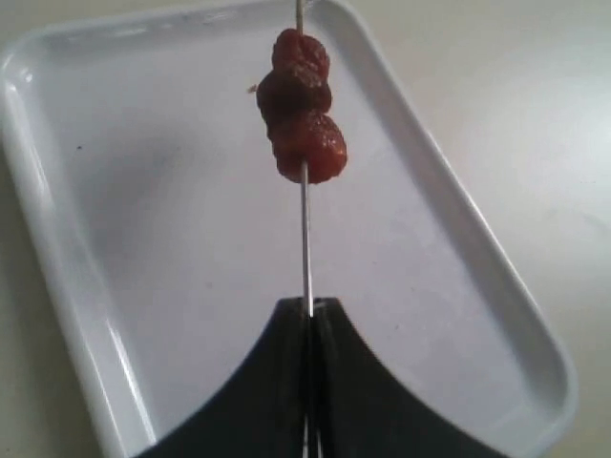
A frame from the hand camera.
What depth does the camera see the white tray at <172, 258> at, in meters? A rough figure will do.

It's roughly 0.20 m from the lens.

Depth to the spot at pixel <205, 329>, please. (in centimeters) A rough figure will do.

Maybe 19 cm.

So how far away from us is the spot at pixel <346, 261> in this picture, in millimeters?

Its depth is about 217 mm.

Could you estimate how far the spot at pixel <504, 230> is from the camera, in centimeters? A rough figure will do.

That's 25 cm.

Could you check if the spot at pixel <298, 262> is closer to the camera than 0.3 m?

Yes

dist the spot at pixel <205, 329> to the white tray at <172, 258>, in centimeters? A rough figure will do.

Best guess: 3 cm.

